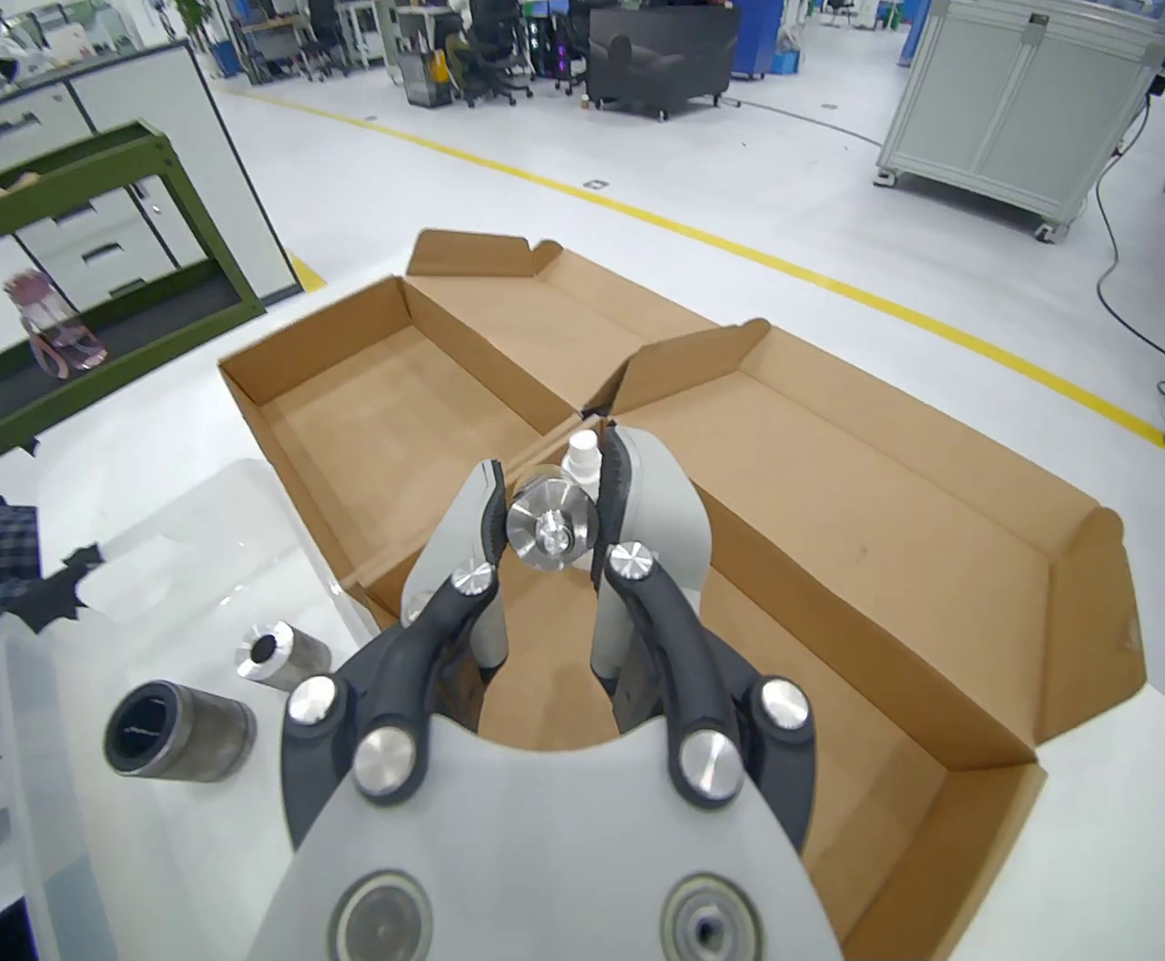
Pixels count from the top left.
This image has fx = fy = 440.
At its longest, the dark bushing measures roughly 8.2 cm.
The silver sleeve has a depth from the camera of 27.3 cm.
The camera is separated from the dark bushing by 23.3 cm.
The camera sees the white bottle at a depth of 23.5 cm.
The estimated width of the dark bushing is 5.5 cm.
